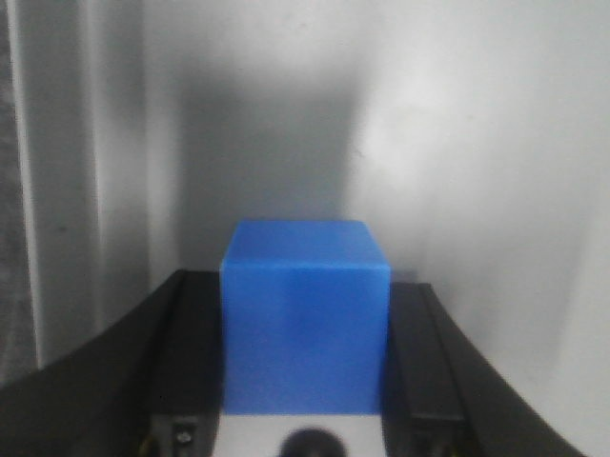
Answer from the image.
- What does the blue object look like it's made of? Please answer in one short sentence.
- It seems to be made of smooth plastic.
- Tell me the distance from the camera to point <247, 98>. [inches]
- about 4.7 inches
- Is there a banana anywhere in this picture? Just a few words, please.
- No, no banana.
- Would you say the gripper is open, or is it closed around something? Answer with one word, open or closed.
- Closed
